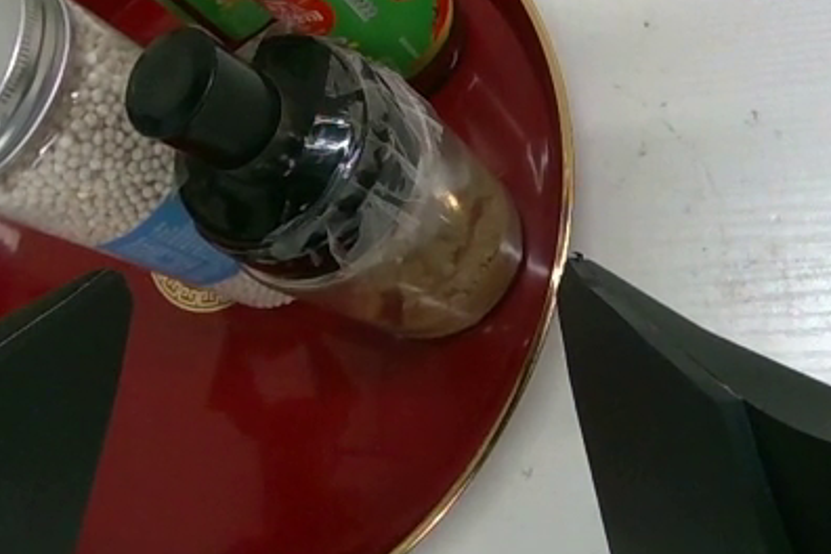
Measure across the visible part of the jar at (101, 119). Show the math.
Real span ≈ 5.4 cm
Edges: (60, 236), (129, 42)
Span in pixels = √((129 − 60)² + (236 − 42)²) = 206 px
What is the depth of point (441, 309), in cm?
24.8
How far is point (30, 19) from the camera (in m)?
0.18
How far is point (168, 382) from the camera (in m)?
0.32
